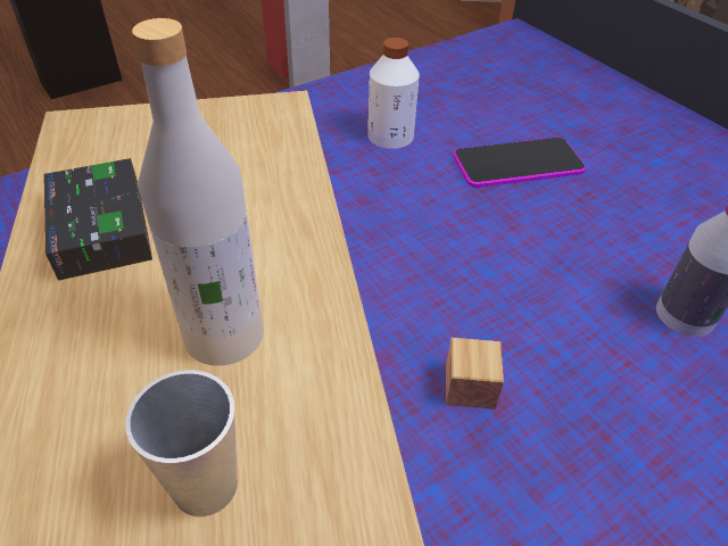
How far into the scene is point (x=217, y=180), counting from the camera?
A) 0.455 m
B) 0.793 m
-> A)
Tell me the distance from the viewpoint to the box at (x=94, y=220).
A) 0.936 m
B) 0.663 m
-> B)
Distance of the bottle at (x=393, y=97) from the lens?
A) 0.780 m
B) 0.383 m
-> A)
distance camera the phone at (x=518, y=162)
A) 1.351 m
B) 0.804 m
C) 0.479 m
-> B)
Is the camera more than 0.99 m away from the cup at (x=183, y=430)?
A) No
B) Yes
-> A)
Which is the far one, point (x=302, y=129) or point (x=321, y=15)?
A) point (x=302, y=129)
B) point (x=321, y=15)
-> B)
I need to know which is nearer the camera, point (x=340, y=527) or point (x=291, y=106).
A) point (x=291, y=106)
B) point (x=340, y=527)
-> B)
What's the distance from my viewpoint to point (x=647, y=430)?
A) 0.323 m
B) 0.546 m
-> B)
